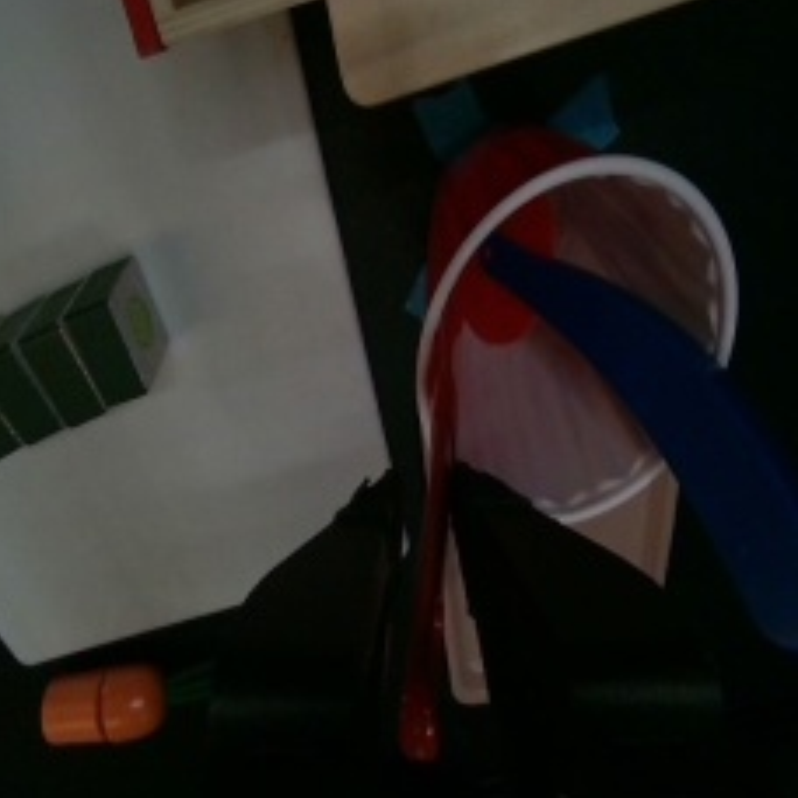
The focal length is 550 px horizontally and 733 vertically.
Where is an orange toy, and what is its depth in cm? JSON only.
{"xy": [99, 705], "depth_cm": 36.1}
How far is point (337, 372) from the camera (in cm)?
29.1
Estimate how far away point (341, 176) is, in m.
0.246
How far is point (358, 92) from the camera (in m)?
0.133
